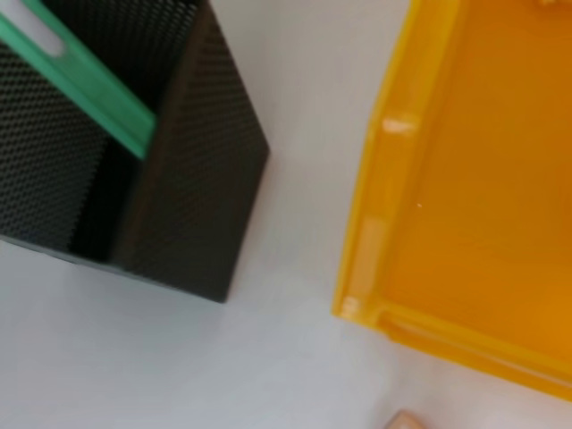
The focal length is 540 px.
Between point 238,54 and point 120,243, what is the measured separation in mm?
157

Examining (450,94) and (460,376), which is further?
(450,94)

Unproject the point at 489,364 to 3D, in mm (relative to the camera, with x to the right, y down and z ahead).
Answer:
(62, 47, 171)

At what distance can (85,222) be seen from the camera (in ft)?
0.787

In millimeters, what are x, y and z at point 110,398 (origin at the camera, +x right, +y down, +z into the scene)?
(-74, 75, 223)

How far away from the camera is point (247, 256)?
23.2 centimetres

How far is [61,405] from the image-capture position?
0.225 metres

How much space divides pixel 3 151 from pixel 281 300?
0.117 m

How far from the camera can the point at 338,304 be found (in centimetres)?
15.7

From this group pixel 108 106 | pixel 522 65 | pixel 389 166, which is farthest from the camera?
pixel 522 65

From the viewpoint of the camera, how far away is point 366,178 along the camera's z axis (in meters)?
0.120

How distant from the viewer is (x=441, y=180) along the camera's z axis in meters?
0.230

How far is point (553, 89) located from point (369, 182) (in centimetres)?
15.5

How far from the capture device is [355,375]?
21.5 cm

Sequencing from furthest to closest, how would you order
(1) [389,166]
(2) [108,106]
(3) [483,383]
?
(3) [483,383] → (2) [108,106] → (1) [389,166]

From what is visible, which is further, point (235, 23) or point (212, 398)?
point (235, 23)

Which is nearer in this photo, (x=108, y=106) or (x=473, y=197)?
(x=108, y=106)

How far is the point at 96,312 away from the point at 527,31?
22.5 centimetres

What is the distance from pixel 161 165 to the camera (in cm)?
13.5

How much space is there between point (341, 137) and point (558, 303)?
0.362 ft

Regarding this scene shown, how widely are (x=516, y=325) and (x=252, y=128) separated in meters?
0.127

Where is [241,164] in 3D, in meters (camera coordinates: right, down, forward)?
(-0.019, -0.019, 0.204)

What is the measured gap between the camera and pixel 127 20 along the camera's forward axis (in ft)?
0.538
